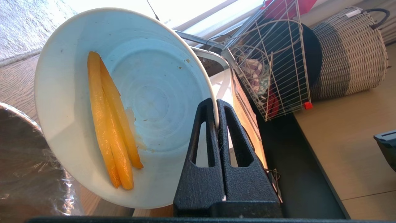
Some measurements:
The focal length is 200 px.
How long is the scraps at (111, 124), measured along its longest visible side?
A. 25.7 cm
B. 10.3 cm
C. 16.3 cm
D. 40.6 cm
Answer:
B.
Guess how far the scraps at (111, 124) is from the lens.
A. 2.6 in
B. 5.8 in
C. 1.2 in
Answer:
B.
